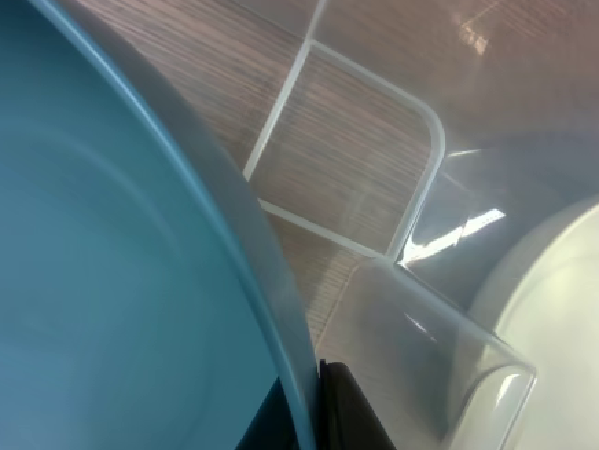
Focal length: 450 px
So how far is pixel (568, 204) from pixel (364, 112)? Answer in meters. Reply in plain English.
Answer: As the crow flies, pixel (568, 204) to pixel (364, 112) is 0.118 meters.
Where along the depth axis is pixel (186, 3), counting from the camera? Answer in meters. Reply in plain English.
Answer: The distance between the lens and pixel (186, 3) is 0.172 meters.
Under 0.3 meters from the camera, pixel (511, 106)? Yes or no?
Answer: yes
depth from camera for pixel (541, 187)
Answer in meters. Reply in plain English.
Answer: In camera coordinates, pixel (541, 187) has a depth of 0.213 meters.
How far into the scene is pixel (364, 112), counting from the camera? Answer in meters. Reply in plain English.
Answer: Relative to the camera, pixel (364, 112) sits at a depth of 0.188 meters.
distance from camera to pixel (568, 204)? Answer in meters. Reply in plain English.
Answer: The photo places pixel (568, 204) at a depth of 0.217 meters.
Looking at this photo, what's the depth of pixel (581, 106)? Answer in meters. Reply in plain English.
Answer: From the viewpoint of this photo, pixel (581, 106) is 0.213 meters away.
